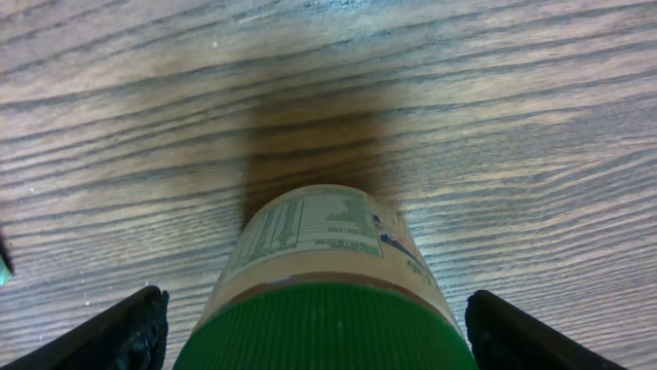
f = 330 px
Depth aside, aligning with the pale nutrition label needs a move of 0.1 cm left and 2.5 cm up.
In image space, the end effector points at the green-lidded jar after moving up.
The green ribbed lid sits 4.0 cm from the gripper's fingertips.
